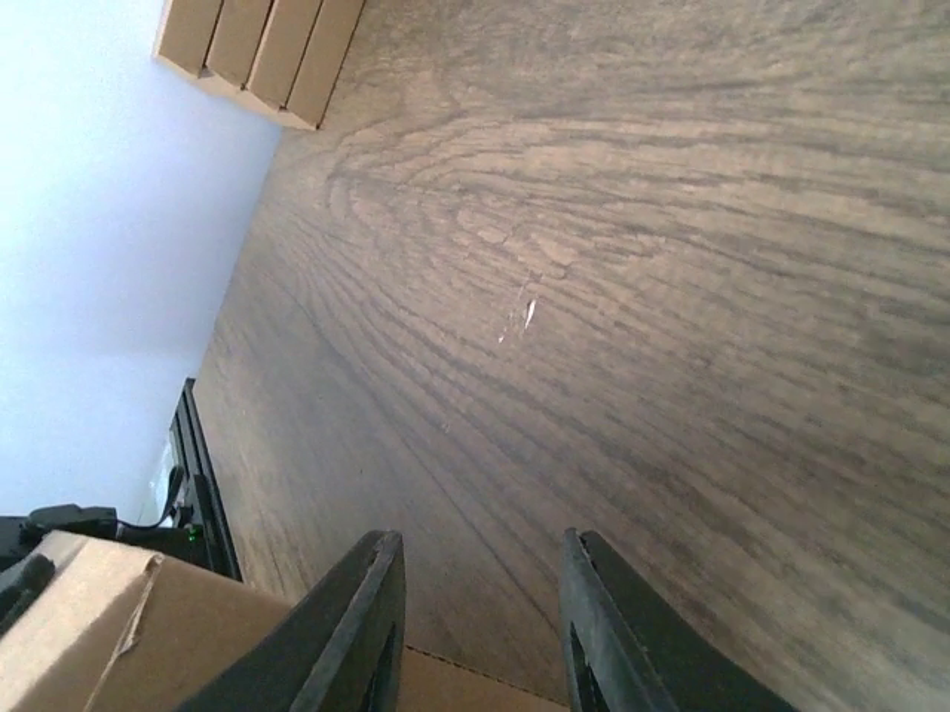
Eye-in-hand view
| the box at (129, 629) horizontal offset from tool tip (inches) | left: 2.1 |
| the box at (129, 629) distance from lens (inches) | 3.5 |
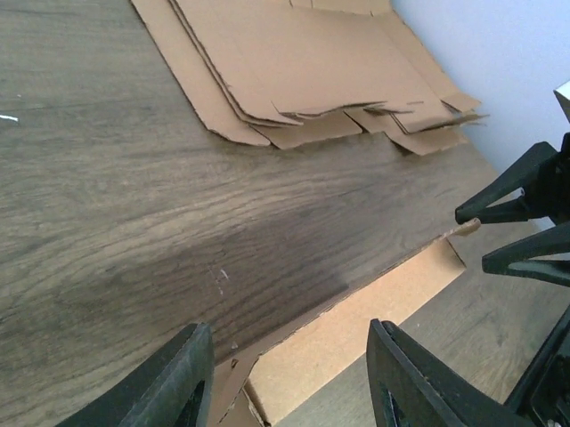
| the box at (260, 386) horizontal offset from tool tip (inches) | left: 0.5 |
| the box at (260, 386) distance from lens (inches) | 6.1 |
